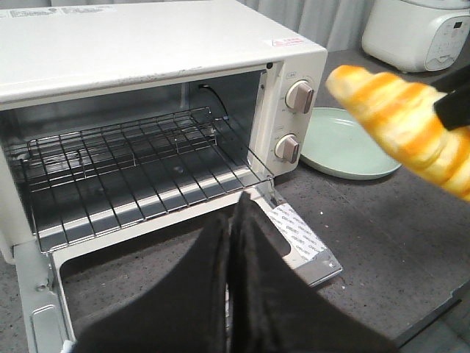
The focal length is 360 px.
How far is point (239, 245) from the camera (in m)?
0.10
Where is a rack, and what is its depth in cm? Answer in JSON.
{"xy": [97, 182], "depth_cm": 45.8}
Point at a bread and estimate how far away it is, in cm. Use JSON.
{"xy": [393, 109], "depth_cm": 28.8}
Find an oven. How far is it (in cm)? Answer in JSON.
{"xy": [145, 113], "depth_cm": 54.7}
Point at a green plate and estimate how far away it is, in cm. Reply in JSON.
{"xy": [338, 148], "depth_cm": 60.7}
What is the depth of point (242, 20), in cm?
46.3
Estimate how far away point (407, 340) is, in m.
0.37
